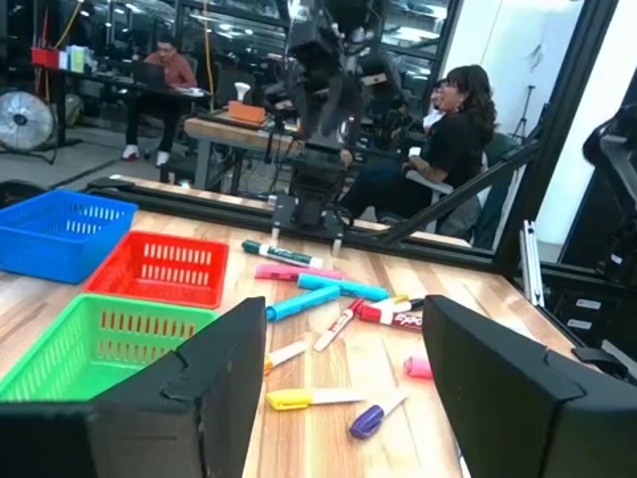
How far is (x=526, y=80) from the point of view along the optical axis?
12.191 ft

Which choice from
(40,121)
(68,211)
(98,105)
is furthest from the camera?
(98,105)

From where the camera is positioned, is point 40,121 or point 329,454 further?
point 40,121

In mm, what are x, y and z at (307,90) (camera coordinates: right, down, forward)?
(-15, -200, 582)

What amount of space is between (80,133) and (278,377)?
15.529 ft

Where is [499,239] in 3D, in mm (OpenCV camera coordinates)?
(323, 1, 771)

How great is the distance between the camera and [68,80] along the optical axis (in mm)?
3708

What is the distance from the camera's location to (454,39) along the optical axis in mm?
3690

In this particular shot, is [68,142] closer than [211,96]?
No

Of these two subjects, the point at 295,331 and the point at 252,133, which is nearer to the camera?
the point at 295,331

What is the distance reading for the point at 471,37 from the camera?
366.7 centimetres

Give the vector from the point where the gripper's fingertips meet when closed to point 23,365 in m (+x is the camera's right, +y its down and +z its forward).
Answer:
(-0.186, 0.056, 0.143)

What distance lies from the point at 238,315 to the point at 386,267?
2.038 ft

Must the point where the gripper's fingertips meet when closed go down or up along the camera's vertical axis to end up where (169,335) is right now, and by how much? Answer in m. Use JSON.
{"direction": "down", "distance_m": 0.059}

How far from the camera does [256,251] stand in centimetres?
63.6

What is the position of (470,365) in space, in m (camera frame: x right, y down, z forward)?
(0.029, 0.024, 0.083)

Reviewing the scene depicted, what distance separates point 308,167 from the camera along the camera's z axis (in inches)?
27.20

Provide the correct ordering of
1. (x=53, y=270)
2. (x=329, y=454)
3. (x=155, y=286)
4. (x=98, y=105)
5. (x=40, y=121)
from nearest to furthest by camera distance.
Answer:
(x=329, y=454), (x=53, y=270), (x=155, y=286), (x=40, y=121), (x=98, y=105)

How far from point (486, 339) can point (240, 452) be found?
5.1 centimetres

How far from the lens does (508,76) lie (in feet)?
12.21

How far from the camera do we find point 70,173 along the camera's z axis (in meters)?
3.37

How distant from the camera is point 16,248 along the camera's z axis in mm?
433

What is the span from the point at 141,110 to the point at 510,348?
12.693 feet

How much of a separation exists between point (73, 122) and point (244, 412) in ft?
16.01

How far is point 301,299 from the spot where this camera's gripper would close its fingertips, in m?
0.39

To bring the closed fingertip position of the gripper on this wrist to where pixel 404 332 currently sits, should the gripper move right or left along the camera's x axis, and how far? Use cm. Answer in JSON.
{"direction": "right", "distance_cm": 9.4}

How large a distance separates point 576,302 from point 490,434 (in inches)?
32.90
